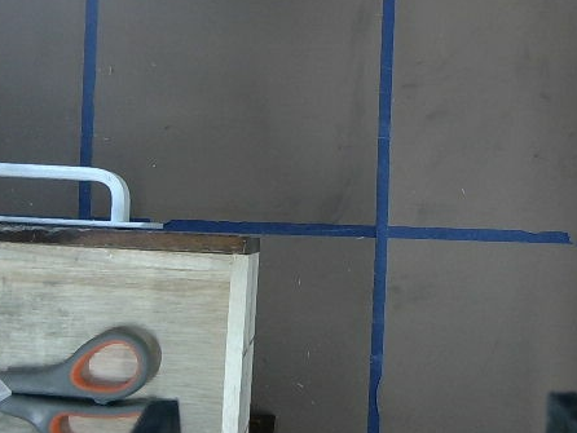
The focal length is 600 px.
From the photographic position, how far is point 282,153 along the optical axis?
0.490 meters

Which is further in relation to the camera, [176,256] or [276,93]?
[276,93]

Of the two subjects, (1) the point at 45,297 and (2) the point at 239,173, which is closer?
(1) the point at 45,297

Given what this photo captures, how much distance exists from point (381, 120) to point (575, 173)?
16.4 centimetres

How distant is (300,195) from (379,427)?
201mm

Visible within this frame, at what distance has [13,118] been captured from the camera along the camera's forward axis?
500mm

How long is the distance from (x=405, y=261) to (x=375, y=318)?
0.053m

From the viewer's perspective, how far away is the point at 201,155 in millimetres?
494

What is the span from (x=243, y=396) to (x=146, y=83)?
0.271 meters

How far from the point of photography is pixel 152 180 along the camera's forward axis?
0.497 m

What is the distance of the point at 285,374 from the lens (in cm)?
50.0

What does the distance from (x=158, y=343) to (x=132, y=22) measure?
10.47 inches

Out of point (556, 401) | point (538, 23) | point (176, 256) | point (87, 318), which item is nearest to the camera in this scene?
point (556, 401)

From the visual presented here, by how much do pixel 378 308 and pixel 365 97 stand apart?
6.81 inches

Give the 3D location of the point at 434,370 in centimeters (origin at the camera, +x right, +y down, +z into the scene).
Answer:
(12.0, 12.6, 49.4)

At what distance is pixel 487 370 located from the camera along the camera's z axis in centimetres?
49.2

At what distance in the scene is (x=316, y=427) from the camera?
19.73 inches

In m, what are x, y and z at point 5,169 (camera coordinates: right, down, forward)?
(-0.162, -0.027, 0.350)

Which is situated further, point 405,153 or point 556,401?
point 405,153

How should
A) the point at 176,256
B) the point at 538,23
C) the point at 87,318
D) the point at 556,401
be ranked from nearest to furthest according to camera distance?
the point at 556,401
the point at 176,256
the point at 87,318
the point at 538,23

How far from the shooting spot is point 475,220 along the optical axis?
0.486m

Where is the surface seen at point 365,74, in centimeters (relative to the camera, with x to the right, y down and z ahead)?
(6.3, -11.6, 48.3)

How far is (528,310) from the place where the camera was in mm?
487
